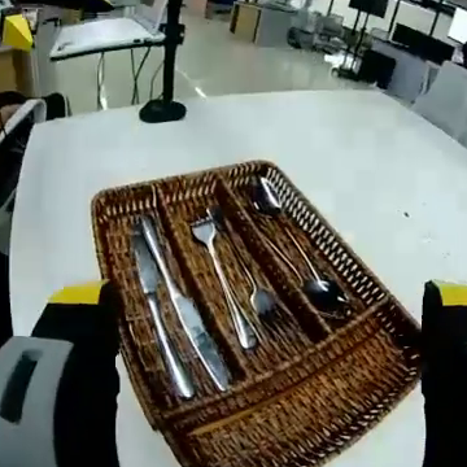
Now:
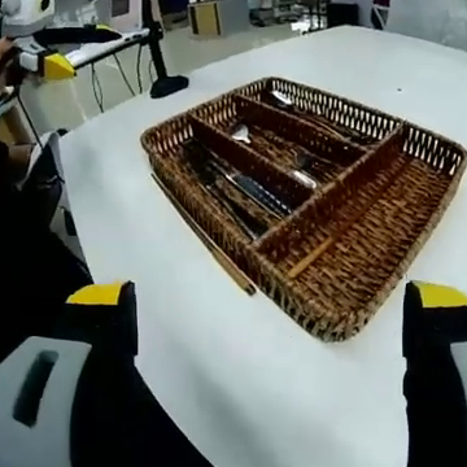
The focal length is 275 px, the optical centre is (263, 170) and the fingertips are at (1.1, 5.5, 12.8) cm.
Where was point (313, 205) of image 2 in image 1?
[245, 387]
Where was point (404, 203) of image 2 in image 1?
[345, 385]
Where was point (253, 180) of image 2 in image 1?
[196, 311]
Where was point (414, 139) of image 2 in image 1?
[391, 315]
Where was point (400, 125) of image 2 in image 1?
[383, 298]
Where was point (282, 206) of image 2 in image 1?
[214, 358]
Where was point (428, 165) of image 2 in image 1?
[393, 340]
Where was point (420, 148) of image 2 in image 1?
[393, 325]
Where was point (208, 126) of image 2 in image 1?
[170, 216]
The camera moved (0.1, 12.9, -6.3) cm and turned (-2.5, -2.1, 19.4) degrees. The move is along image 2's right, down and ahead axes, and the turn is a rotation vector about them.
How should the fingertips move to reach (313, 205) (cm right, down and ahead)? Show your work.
Match in image 1: (245, 387)
Lens distortion: too large to triangulate
Depth by eye ≈ 22.9 cm
Right of the camera = (x - centre x) * depth / focal length = (313 - 263) * 22.9 / 275 = 4.2 cm
Down from the camera = (y - centre y) * depth / focal length = (205 - 170) * 22.9 / 275 = 2.9 cm
From the fingertips = (right, down, depth) - fingertips = (4.2, 2.9, 22.9) - (1.1, 5.5, 12.8) = (3.1, -2.6, 10.1) cm
Between the fingers? no
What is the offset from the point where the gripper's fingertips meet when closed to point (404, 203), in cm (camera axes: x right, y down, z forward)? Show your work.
Match in image 1: (345, 385)
Lens distortion: too large to triangulate
Depth by eye ≈ 26.5 cm
Right of the camera ≈ 15.0 cm
Down from the camera ≈ 3.5 cm
From the fingertips = (right, down, depth) - fingertips = (15.0, 3.5, 26.5) - (1.1, 5.5, 12.8) = (13.9, -2.0, 13.7) cm
Between the fingers? no
